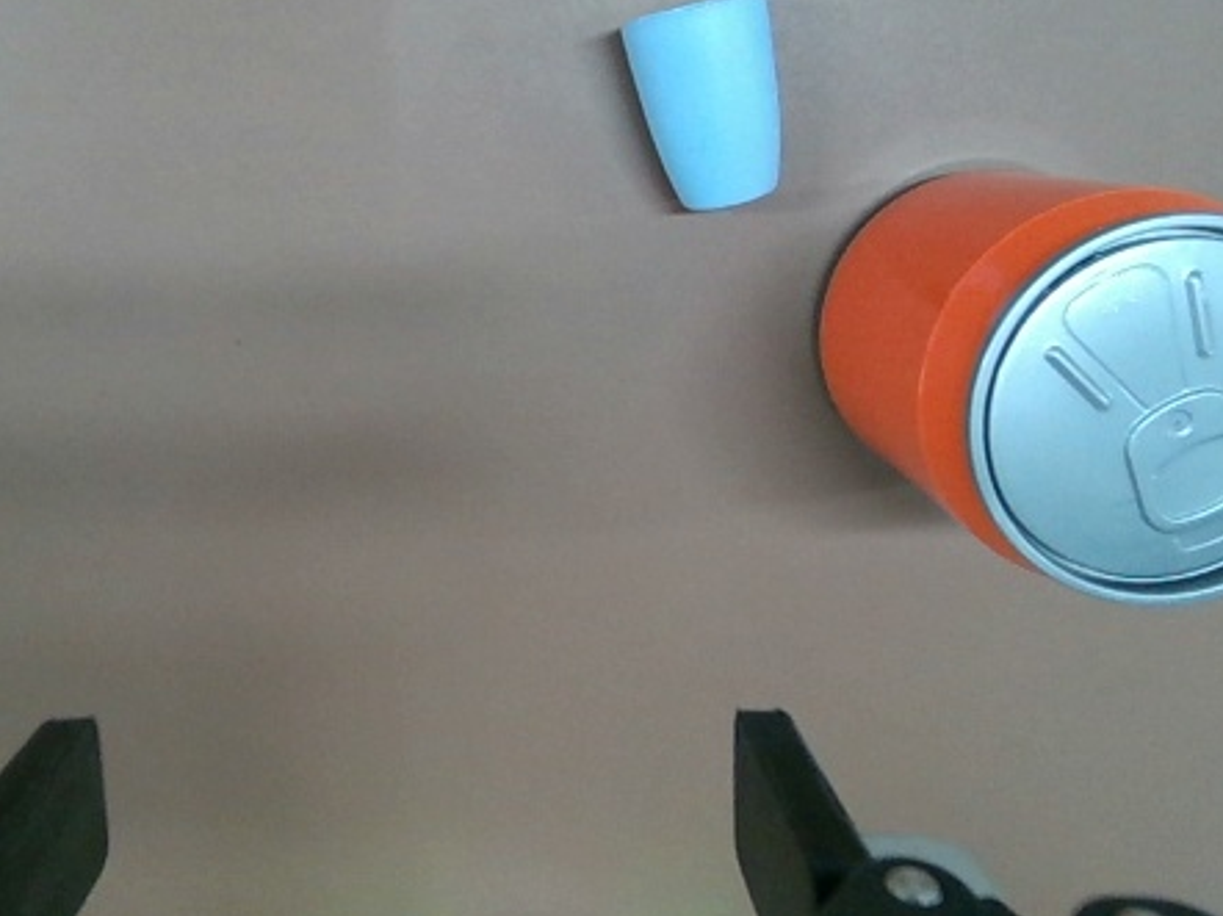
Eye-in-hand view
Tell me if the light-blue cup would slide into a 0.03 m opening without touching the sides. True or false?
False

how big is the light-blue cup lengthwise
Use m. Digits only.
0.109

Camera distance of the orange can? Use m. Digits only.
0.433

